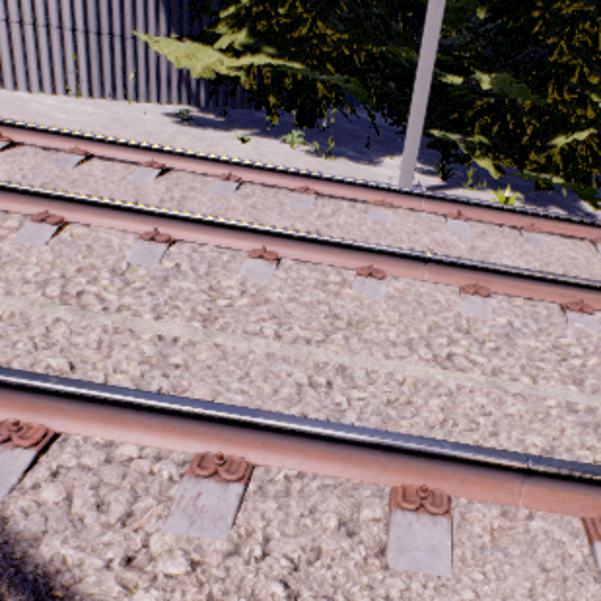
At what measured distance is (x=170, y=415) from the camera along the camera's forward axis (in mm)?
2498

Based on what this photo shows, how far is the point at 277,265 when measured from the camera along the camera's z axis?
4.61m

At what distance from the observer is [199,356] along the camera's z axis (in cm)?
346

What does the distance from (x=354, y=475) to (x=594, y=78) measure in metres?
8.13

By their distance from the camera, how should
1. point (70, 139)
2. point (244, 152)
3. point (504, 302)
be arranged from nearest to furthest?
point (504, 302) → point (70, 139) → point (244, 152)

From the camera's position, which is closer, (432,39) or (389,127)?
(432,39)

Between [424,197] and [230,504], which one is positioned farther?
[424,197]

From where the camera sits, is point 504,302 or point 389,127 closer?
point 504,302

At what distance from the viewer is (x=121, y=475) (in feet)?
7.79

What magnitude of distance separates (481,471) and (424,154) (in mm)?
9274

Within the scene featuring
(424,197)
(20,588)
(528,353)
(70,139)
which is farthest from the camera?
(70,139)

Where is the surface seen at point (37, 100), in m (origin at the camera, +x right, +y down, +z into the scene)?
(-3.95, -2.97, 10.66)

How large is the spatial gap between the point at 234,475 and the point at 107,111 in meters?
9.33

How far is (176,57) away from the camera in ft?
32.3

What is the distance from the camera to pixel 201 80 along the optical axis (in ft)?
40.2

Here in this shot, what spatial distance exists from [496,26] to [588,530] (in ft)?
33.8

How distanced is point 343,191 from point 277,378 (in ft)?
12.1

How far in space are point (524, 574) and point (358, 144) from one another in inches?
377

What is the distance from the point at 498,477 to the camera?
2350 millimetres

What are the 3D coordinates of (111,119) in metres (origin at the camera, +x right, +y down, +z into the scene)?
(-2.69, -2.56, 9.99)

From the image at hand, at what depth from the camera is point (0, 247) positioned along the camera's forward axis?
452 centimetres

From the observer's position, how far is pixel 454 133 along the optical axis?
9.71 meters

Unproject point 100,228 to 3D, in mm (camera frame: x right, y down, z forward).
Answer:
(-1446, -489, 4925)
